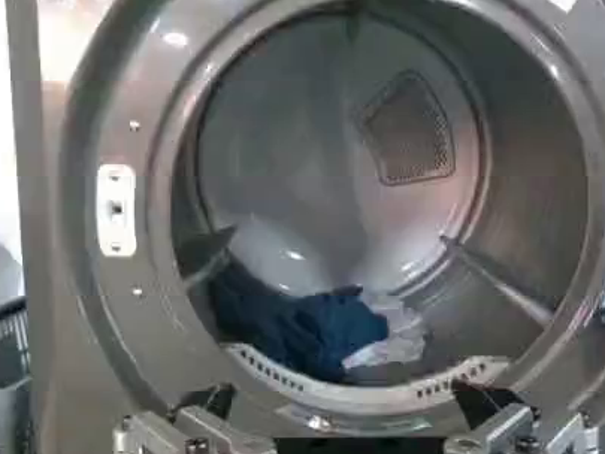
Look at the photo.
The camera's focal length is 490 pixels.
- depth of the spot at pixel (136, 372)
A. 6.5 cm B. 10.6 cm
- A.
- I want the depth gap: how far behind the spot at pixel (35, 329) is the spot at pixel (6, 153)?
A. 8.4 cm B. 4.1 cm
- A.
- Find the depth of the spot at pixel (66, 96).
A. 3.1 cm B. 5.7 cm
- B.
